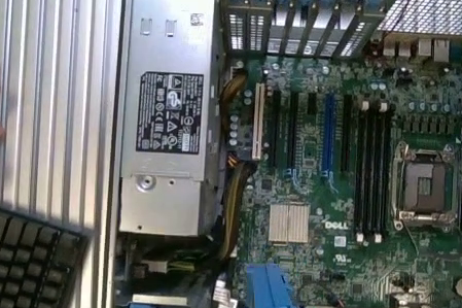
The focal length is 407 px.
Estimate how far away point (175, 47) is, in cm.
32.5
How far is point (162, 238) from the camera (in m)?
0.394
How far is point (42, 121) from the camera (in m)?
0.493
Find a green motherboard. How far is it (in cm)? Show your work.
Pixel: (359, 173)
Edges: (366, 59), (366, 307)
Size in pixels = 307 - 59 = 248 px
Physical size ≈ 29.1 cm
Distance = focal length * physical size / size in pixels = 407 * 29.1 / 248 = 47.8 cm
